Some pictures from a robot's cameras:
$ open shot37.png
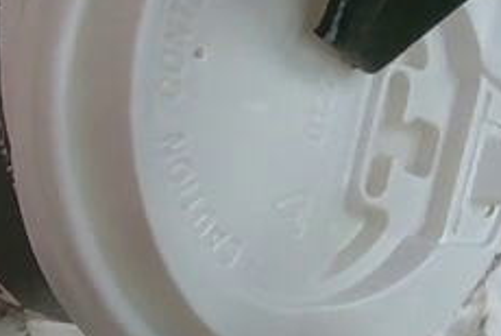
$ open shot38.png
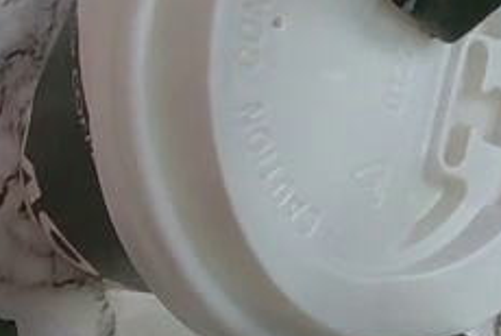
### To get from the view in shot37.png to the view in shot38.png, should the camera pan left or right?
left

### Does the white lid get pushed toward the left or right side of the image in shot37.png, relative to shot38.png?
left

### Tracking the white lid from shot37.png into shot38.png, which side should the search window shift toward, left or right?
right

